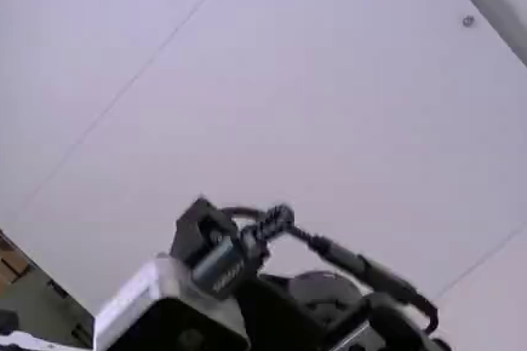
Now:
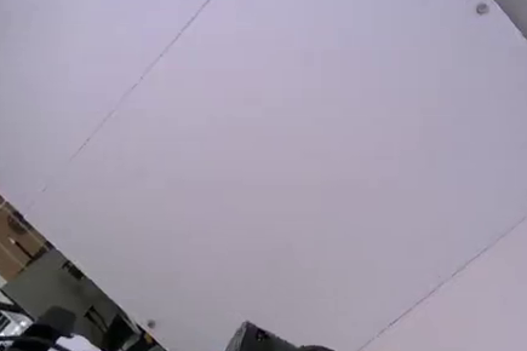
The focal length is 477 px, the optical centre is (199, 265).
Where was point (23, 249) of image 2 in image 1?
[9, 267]
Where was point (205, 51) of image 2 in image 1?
[190, 63]
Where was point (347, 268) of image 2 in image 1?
hidden
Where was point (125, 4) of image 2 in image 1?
[108, 15]
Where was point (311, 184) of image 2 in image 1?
[300, 198]
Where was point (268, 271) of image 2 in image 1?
hidden
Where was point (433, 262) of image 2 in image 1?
[425, 276]
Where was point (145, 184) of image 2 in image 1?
[129, 198]
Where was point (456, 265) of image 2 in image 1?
[448, 280]
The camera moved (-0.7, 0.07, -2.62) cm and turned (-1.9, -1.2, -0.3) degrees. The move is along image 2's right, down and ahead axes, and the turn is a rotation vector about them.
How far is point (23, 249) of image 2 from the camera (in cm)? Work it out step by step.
In image 1: (9, 267)
Lens distortion: small
Corrected for the turn = (9, 267) rotated by (1.9, 1.2, 0.3) degrees = (20, 250)
Disparity in x = 20 − 23 = -3 px, too small to triangulate
Depth by eye ≈ 285.4 cm
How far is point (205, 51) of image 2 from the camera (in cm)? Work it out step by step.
In image 1: (190, 63)
Lens distortion: small
Corrected for the turn = (190, 63) rotated by (1.9, 1.2, 0.3) degrees = (201, 44)
Disparity in y = 44 − 51 = -7 px, too small to triangulate
Depth by eye ≈ 74.1 cm
